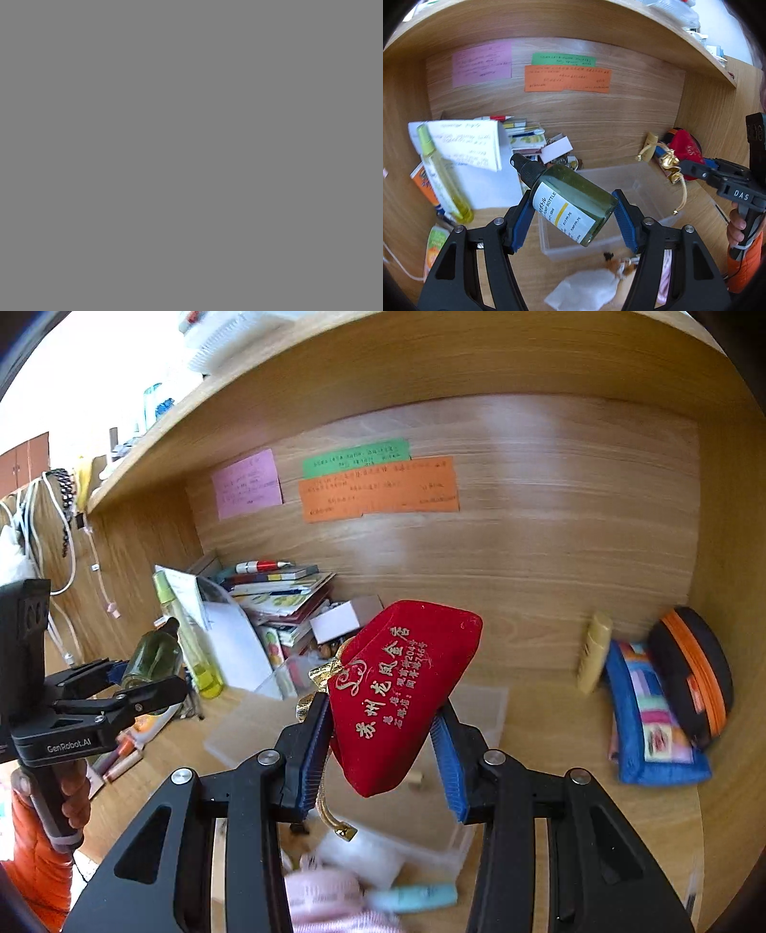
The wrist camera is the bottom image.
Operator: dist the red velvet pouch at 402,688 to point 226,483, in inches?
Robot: It comes to 18 inches.
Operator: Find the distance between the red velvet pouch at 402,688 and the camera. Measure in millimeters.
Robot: Somewhere near 100 millimeters.
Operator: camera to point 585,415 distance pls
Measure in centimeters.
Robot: Roughly 19 centimeters from the viewpoint.
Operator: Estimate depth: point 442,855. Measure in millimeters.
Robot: Approximately 136 millimeters.
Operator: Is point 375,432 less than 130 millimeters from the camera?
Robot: No
